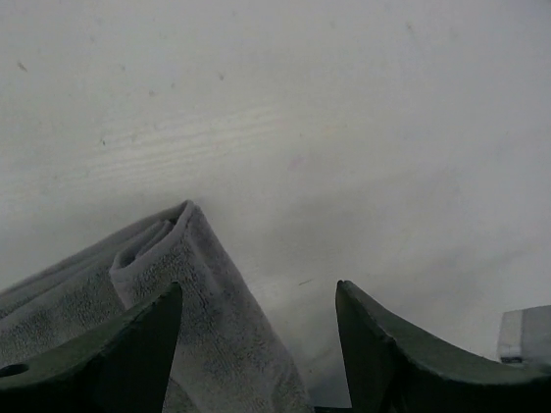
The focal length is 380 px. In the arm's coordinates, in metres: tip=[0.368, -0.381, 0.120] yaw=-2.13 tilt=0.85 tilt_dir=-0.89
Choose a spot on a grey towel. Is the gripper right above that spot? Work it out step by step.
Grey towel: at (236, 386)
Going straight down, the gripper lands at: (222, 260)
Gap right in the image ≈ 0.007 m
Gap up in the image ≈ -0.070 m
Image right, in the arm's axes = (cos(yaw), sin(yaw)) = (cos(-2.13), sin(-2.13)) = (-0.531, -0.848)
Image up, in the arm's axes = (-sin(yaw), cos(yaw)) = (0.848, -0.531)
Move = gap right × image right + gap up × image up = 0.007 × (-0.531, -0.848) + (-0.070) × (0.848, -0.531) = (-0.063, 0.031) m
Target = tip + move = (0.368, -0.381) + (-0.063, 0.031) = (0.305, -0.350) m
Length of the move = √((-0.063)² + 0.031²) = 0.070 m
Lined up (within 0.02 m)? 0.070 ≥ 0.02, so no
